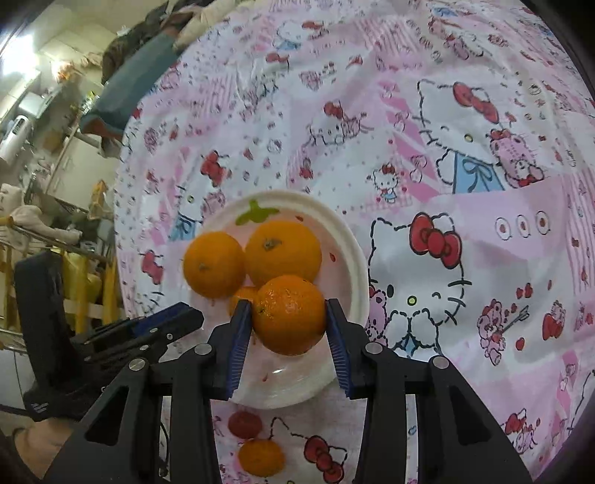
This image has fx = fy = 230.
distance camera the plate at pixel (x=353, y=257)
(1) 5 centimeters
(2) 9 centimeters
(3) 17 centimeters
3
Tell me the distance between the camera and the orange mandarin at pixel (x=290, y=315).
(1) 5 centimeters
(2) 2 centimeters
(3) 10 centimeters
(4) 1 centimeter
3
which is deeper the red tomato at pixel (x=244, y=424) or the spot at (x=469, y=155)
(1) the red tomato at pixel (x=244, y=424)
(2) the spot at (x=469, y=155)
1
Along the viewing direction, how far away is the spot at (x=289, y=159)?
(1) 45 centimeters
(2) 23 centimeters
2
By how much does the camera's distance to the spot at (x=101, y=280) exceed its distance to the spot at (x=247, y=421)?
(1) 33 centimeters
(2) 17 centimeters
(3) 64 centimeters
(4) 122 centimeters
4
